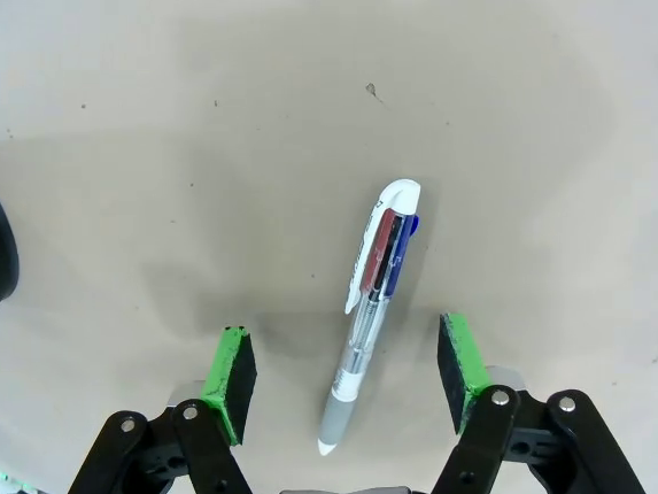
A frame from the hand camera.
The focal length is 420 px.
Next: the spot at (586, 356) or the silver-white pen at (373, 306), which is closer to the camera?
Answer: the silver-white pen at (373, 306)
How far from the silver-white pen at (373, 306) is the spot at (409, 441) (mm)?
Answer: 99mm
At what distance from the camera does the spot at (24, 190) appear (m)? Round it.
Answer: 0.12m
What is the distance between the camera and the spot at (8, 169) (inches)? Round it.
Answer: 5in
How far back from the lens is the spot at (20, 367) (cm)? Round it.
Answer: 18cm
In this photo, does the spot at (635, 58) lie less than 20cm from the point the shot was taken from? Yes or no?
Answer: yes
